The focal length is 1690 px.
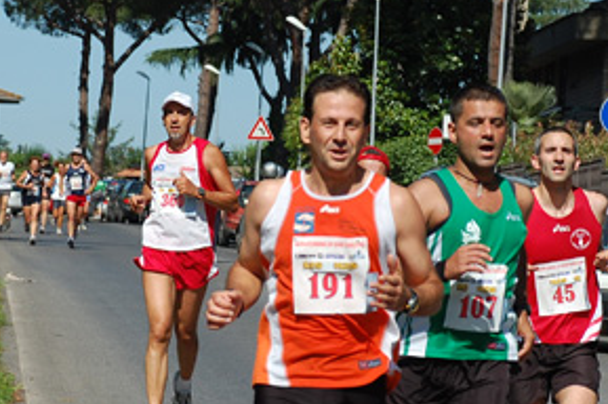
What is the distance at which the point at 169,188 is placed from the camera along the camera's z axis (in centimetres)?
1013

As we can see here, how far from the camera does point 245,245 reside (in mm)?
5331

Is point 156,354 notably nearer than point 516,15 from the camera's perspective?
Yes

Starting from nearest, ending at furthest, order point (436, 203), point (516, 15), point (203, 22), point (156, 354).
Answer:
point (436, 203) < point (156, 354) < point (516, 15) < point (203, 22)

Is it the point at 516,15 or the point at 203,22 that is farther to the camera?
the point at 203,22

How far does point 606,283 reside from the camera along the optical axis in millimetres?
19502

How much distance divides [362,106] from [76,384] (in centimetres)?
805

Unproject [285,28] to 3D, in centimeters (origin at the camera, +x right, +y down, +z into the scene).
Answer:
(-61, -561, 5472)

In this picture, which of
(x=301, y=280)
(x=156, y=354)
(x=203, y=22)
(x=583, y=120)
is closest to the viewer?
(x=301, y=280)

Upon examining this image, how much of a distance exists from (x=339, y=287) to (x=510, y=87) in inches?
1313

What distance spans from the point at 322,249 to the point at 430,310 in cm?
47

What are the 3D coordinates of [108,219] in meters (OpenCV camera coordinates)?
(-6.99, 0.64, 60.12)

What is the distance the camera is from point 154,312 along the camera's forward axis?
9985 millimetres

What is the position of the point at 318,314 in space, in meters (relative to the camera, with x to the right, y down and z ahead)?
(0.04, 0.34, 5.15)

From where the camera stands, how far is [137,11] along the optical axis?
202 ft

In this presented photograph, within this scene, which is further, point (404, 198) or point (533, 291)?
point (533, 291)

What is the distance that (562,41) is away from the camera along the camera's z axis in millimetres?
49692

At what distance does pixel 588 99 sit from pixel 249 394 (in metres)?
38.8

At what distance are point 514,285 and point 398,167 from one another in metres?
38.2

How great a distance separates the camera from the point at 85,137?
75.5 metres

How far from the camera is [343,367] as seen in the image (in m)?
5.16

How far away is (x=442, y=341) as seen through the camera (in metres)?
6.18

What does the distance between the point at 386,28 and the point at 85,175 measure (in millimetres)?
18778
